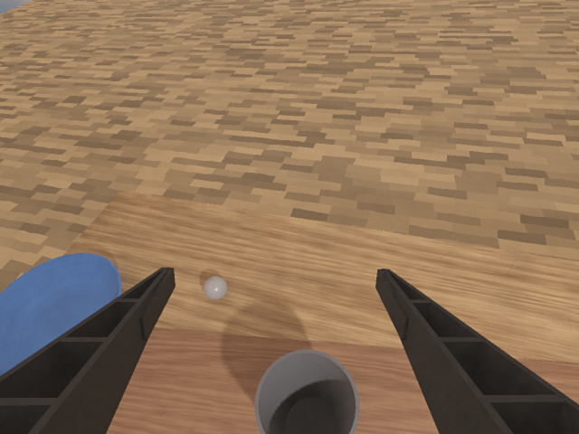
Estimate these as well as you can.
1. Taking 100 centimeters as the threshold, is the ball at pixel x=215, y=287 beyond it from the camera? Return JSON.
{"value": false}
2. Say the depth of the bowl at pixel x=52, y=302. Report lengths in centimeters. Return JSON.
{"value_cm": 46.3}
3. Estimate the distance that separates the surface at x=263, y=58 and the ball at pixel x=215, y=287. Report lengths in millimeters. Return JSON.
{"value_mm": 2331}
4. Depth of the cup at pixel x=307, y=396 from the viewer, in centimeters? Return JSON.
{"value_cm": 35.1}
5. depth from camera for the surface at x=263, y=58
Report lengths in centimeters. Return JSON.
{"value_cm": 243.1}
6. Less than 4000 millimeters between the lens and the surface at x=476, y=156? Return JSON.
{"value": true}
